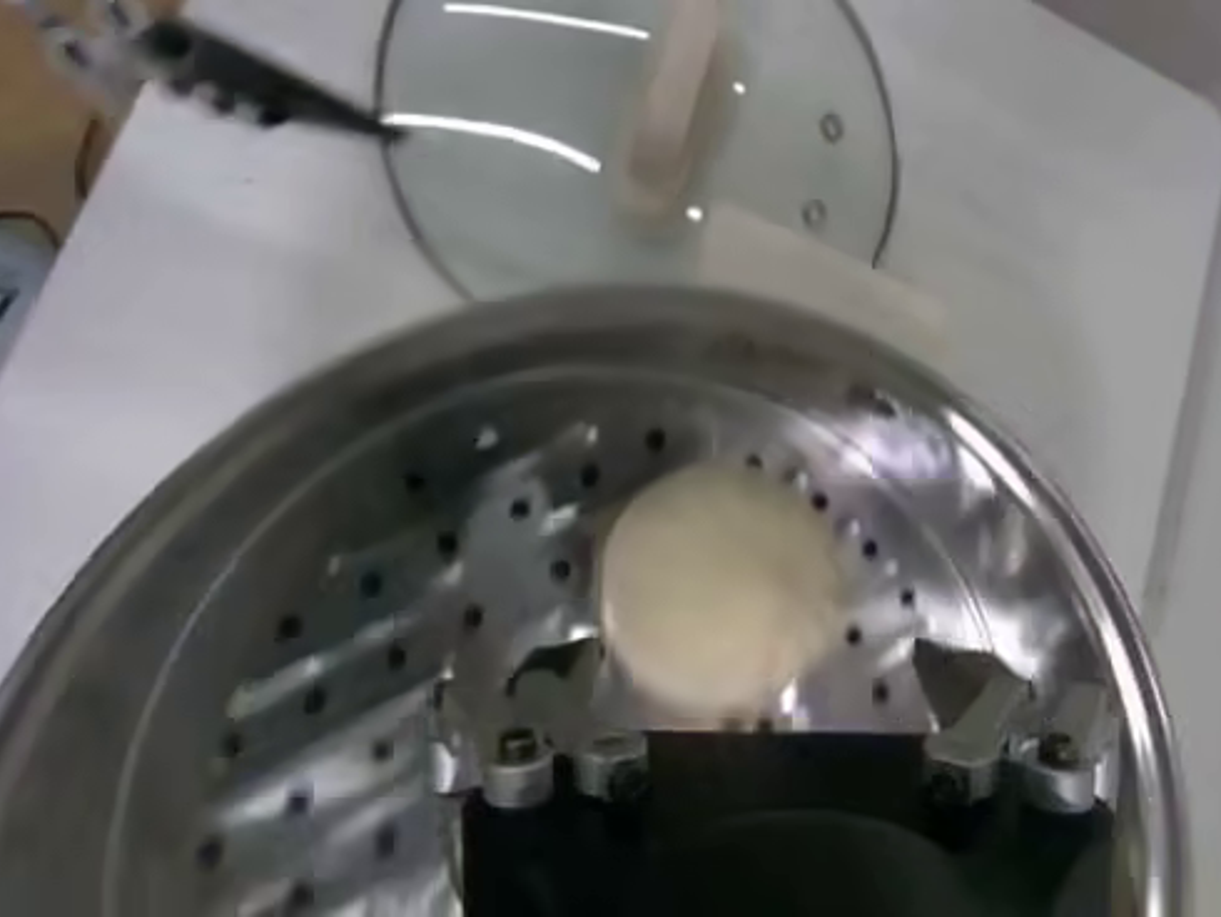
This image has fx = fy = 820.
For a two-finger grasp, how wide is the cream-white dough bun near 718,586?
Somewhere near 0.079 meters.
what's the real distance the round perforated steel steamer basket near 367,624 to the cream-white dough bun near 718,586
My estimate is 0.107 meters.
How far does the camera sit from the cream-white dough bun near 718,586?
Depth: 0.233 meters.
